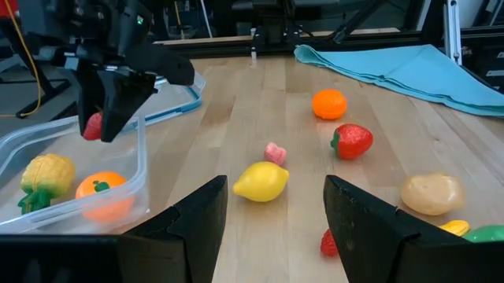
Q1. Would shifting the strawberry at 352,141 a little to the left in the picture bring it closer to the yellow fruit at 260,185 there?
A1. Yes.

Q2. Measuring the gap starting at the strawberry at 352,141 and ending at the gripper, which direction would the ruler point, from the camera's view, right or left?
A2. Left.

